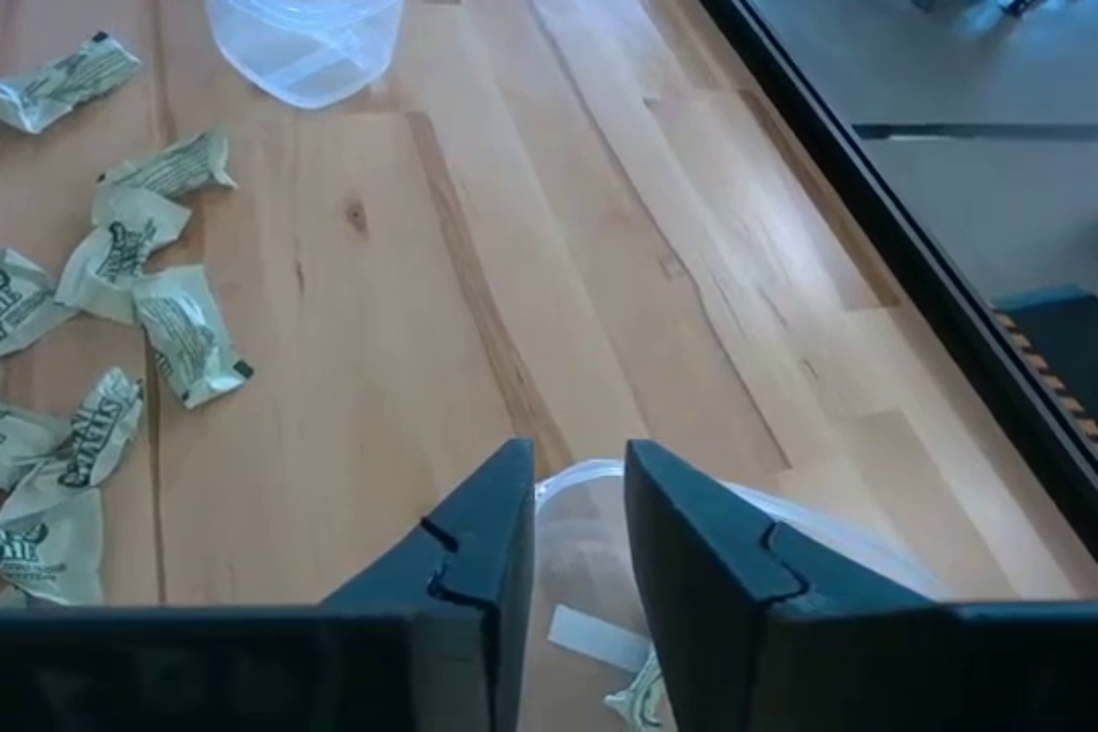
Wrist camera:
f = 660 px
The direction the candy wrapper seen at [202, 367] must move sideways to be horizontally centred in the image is right.
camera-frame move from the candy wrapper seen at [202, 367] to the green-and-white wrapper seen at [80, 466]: 0.9 inches to the left, 1.2 inches down and 1.1 inches back
